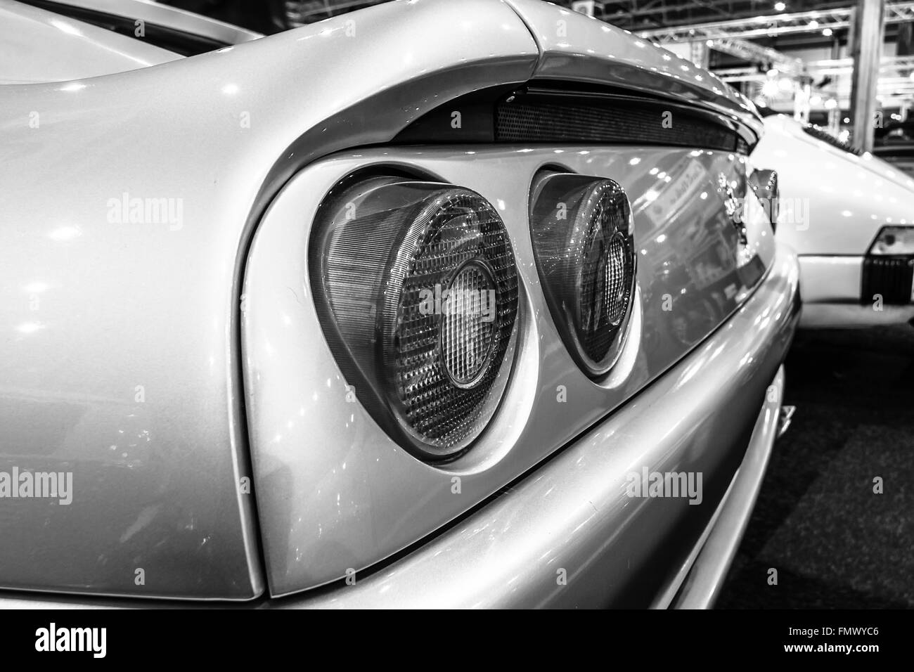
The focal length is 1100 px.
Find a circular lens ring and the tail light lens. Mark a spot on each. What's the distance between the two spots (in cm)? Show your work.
Circular lens ring: at (406, 312), depth ≈ 66.9 cm
Tail light lens: at (419, 306), depth ≈ 67.5 cm
Offset in the image plane ≈ 0.9 cm
Depth offset = 67.5 − 66.9 = 0.6 cm
Total distance = √(offset in the image plane² + depth offset²) = √(0.9² + 0.6²) = 1.1 cm
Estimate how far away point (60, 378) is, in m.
0.635
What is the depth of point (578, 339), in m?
0.833
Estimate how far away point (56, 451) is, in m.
0.637
